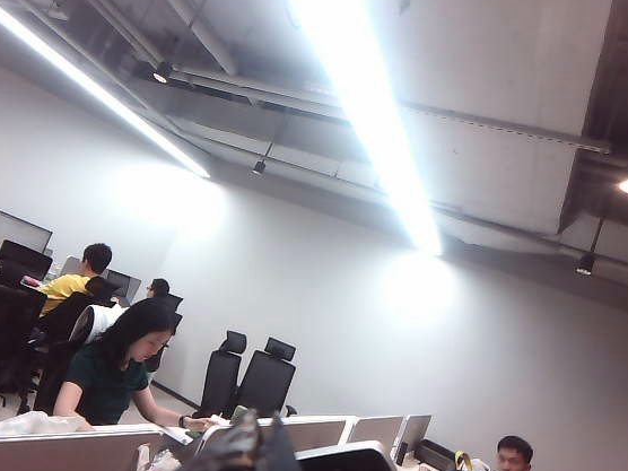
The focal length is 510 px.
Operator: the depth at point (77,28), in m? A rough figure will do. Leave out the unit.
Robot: 5.01
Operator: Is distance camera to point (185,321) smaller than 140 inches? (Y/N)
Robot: N
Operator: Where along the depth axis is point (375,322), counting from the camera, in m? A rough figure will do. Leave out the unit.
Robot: 5.06
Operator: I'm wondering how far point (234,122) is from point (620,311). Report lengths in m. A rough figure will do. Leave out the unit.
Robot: 4.16
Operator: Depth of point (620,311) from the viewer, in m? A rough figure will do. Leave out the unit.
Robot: 4.60
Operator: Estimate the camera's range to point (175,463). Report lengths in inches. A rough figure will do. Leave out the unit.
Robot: 43
